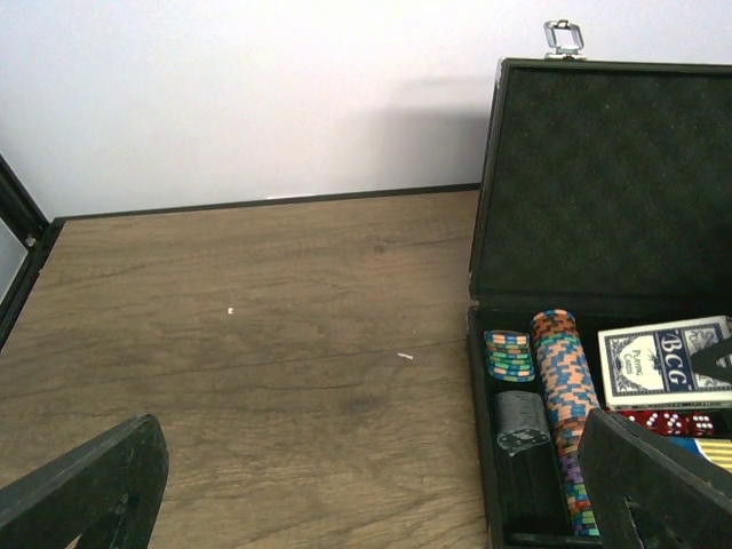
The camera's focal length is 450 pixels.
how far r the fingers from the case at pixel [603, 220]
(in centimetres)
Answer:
around 36.1 cm
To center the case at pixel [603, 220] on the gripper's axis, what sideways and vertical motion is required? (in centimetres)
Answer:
right 20.0 cm, down 4.4 cm
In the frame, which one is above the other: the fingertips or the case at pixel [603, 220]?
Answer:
the case at pixel [603, 220]
